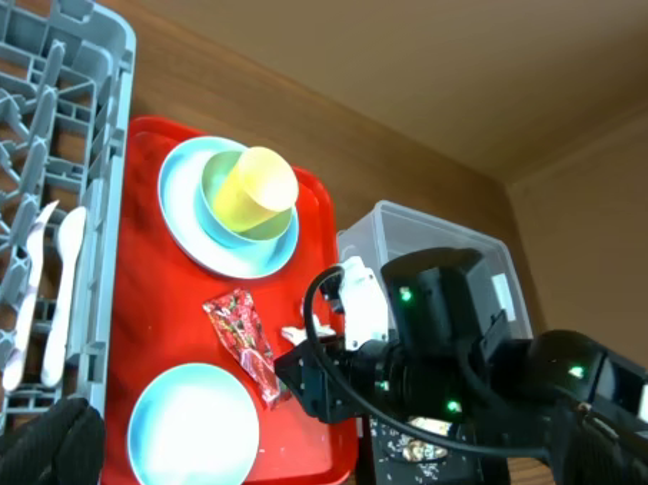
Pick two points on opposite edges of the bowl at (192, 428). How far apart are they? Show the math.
Actual size ≈ 11.5 cm
Edge pixels: (128, 437), (258, 437)
Size in pixels = 258 − 128 = 130 px
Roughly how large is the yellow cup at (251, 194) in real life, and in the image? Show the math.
Actual size ≈ 9.7 cm
Edge pixels: (223, 223), (285, 161)
Size in pixels = √((285 − 223)² + (223 − 161)²) = 88 px
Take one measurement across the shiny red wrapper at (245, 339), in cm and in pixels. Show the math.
Actual size ≈ 12.9 cm
Edge pixels: (223, 295), (277, 403)
Size in pixels = √((277 − 223)² + (403 − 295)²) = 121 px
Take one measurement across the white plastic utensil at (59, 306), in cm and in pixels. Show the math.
Actual size ≈ 14.8 cm
Edge pixels: (47, 385), (74, 211)
Size in pixels = √((74 − 47)² + (385 − 211)²) = 176 px
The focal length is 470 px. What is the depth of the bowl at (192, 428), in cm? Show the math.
Depth = focal length × actual size / size in pixels = 470 × 11.5 / 130 = 41.6 cm
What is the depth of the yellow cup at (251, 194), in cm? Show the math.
Depth = focal length × actual size / size in pixels = 470 × 9.7 / 88 = 51.8 cm
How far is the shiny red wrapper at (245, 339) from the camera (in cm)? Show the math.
Depth = focal length × actual size / size in pixels = 470 × 12.9 / 121 = 50.1 cm
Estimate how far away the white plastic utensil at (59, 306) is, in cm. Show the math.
Depth = focal length × actual size / size in pixels = 470 × 14.8 / 176 = 39.5 cm
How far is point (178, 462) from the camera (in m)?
0.42
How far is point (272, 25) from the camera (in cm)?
64.8
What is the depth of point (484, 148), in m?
0.97
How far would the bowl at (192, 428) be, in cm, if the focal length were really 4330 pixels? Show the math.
Depth = focal length × actual size / size in pixels = 4330 × 11.5 / 130 = 383.0 cm
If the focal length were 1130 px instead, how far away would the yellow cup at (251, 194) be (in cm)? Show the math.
Depth = focal length × actual size / size in pixels = 1130 × 9.7 / 88 = 124.6 cm
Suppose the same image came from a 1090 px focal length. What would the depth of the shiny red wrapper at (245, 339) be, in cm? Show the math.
Depth = focal length × actual size / size in pixels = 1090 × 12.9 / 121 = 116.2 cm
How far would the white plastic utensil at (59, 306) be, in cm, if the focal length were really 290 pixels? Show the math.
Depth = focal length × actual size / size in pixels = 290 × 14.8 / 176 = 24.4 cm
